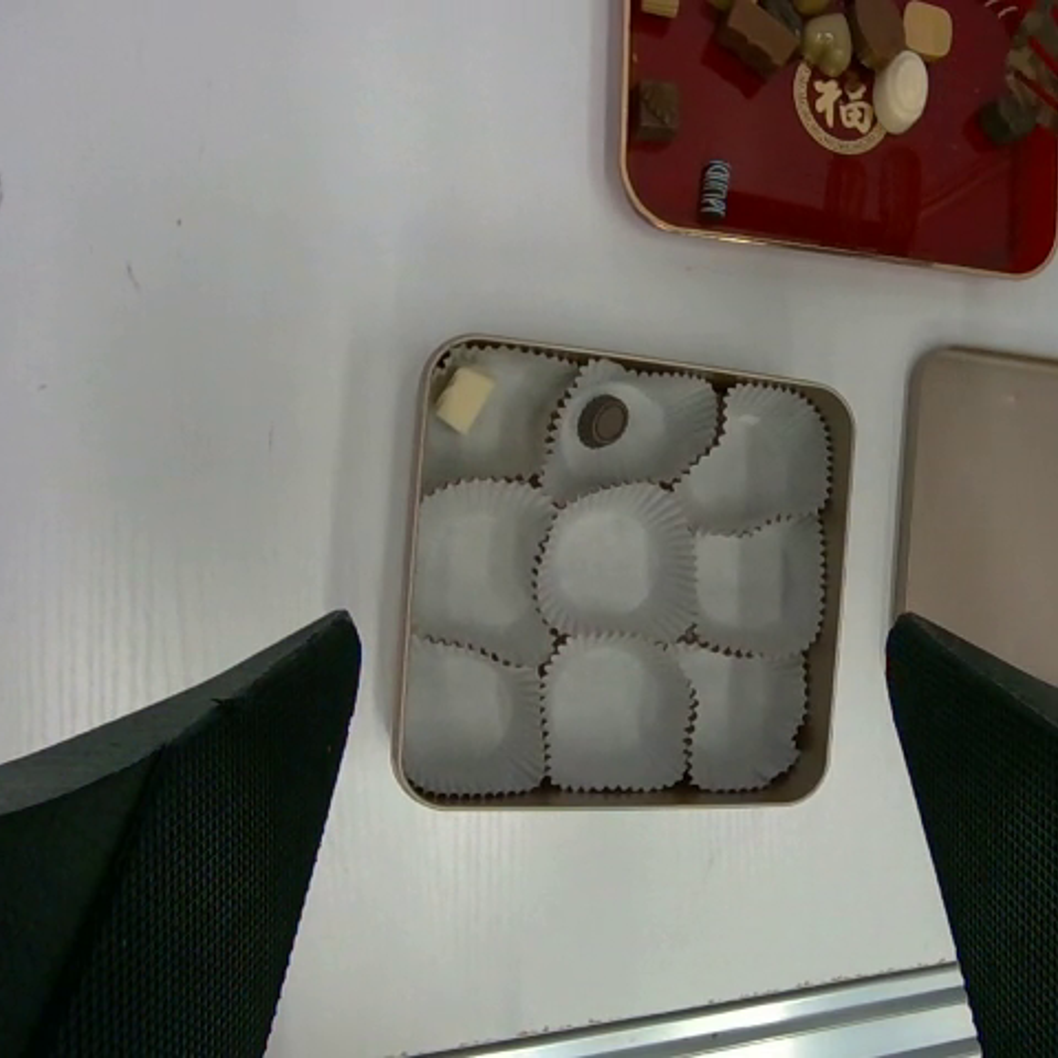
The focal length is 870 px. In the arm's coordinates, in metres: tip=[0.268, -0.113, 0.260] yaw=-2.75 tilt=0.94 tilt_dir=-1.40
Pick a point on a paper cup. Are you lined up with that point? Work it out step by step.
Paper cup: at (470, 706)
Spot straight below the gripper: (473, 591)
Offset right in the image: about -0.001 m
Offset up in the image: about -0.048 m
Image right, in the arm's axes = (cos(yaw), sin(yaw)) = (cos(-2.75), sin(-2.75)) = (-0.924, -0.382)
Image up, in the arm's axes = (-sin(yaw), cos(yaw)) = (0.382, -0.924)
Move = offset right * image right + offset up * image up = -0.001 * (-0.924, -0.382) + (-0.048) * (0.382, -0.924) = (-0.017, 0.045) m
New position = tip + move = (0.268, -0.113) + (-0.017, 0.045) = (0.251, -0.068) m
Length of the move = sqrt((-0.017)^2 + 0.045^2) = 0.048 m
Lined up (within 0.02 m)? 0.048 >= 0.02, so no
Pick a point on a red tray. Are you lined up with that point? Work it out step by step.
Red tray: at (935, 197)
Spot straight below the gripper: (473, 591)
Offset right in the image: about 0.234 m
Offset up in the image: about 0.201 m
Image right, in the arm's axes = (cos(yaw), sin(yaw)) = (cos(-2.75), sin(-2.75)) = (-0.924, -0.382)
Image up, in the arm's axes = (-sin(yaw), cos(yaw)) = (0.382, -0.924)
Move = offset right * image right + offset up * image up = 0.234 * (-0.924, -0.382) + 0.201 * (0.382, -0.924) = (-0.139, -0.275) m
New position = tip + move = (0.268, -0.113) + (-0.139, -0.275) = (0.129, -0.388) m
Length of the move = sqrt((-0.139)^2 + (-0.275)^2) = 0.308 m
Lined up (within 0.02 m)? 0.308 >= 0.02, so no
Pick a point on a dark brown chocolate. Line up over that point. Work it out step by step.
Dark brown chocolate: at (655, 98)
Spot straight below the gripper: (473, 591)
Offset right in the image: about 0.079 m
Offset up in the image: about 0.223 m
Image right, in the arm's axes = (cos(yaw), sin(yaw)) = (cos(-2.75), sin(-2.75)) = (-0.924, -0.382)
Image up, in the arm's axes = (-sin(yaw), cos(yaw)) = (0.382, -0.924)
Move = offset right * image right + offset up * image up = 0.079 * (-0.924, -0.382) + 0.223 * (0.382, -0.924) = (0.012, -0.236) m
New position = tip + move = (0.268, -0.113) + (0.012, -0.236) = (0.280, -0.349) m
Length of the move = sqrt(0.012^2 + (-0.236)^2) = 0.236 m
Lined up to begin with (within 0.02 m)? 0.236 >= 0.02, so no
